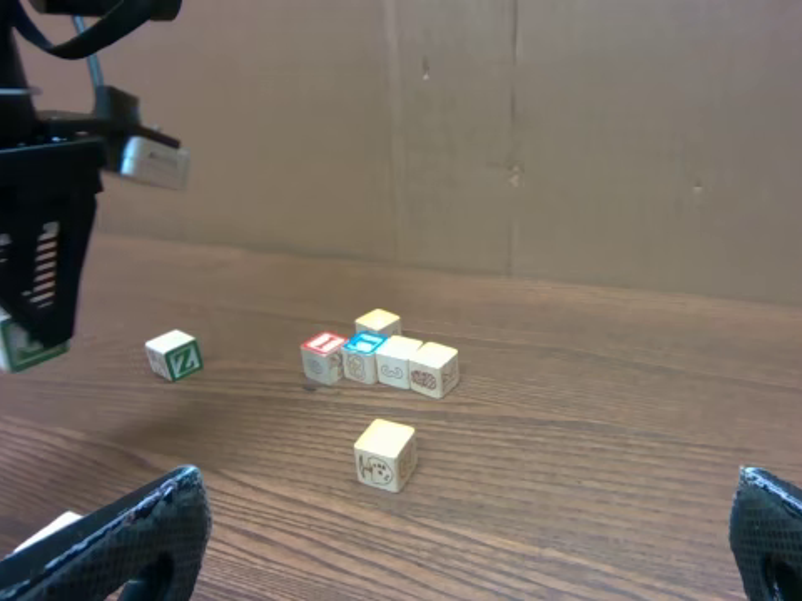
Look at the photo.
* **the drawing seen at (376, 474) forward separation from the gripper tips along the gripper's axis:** 193 millimetres
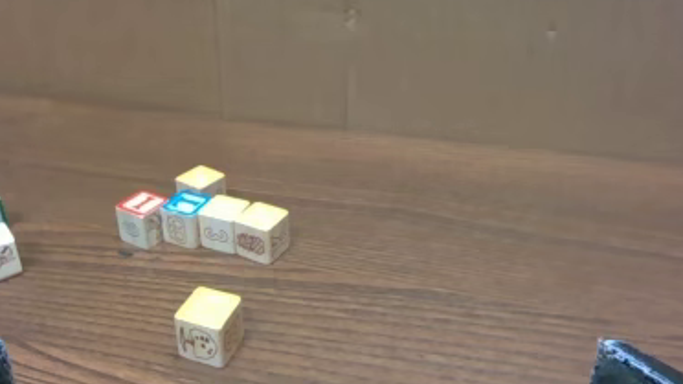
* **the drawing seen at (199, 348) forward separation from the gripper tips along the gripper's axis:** 193 millimetres
